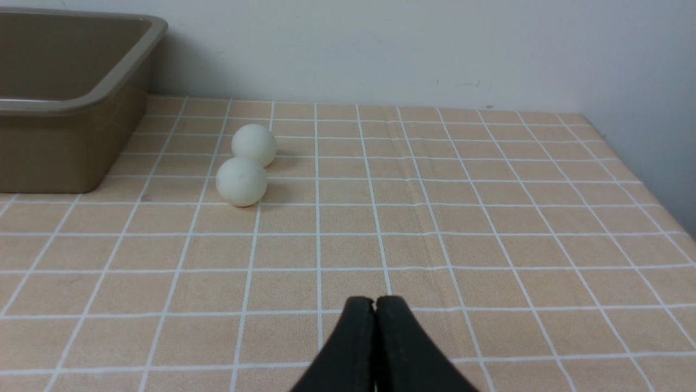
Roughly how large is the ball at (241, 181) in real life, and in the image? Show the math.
Real size ≈ 3.9 cm
Edges: (216, 181), (267, 181)
Size in pixels = 267 - 216 = 51 px
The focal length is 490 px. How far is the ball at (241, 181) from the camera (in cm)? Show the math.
Depth = focal length * real size / size in pixels = 490 * 3.9 / 51 = 37.5 cm
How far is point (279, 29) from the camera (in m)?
0.533
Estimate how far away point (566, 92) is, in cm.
59.0
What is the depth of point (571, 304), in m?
0.342
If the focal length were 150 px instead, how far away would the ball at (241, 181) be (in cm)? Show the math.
Depth = focal length * real size / size in pixels = 150 * 3.9 / 51 = 11.5 cm
